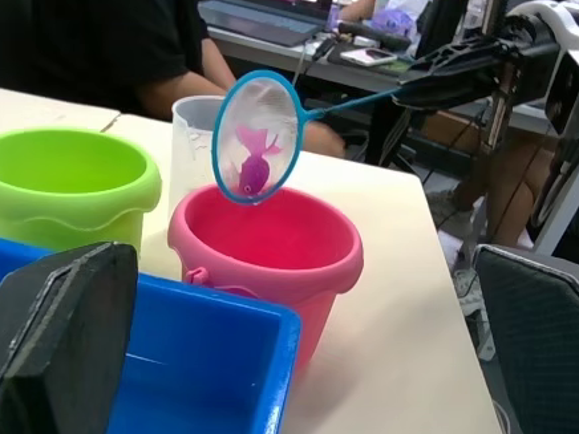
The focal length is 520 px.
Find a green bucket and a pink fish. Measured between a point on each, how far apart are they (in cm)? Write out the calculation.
Green bucket: at (56, 207), depth: about 28.5 cm
Pink fish: at (256, 167), depth: about 30.2 cm
Gap across the image: about 11.2 cm
Depth gap = 30.2 - 28.5 = 1.7 cm
Straight-line distance = sqrt(gap across the image^2 + depth gap^2) = sqrt(11.2^2 + 1.7^2) = 11.3 cm
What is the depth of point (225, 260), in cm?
27.1
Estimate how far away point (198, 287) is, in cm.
27.1
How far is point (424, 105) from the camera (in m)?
0.340
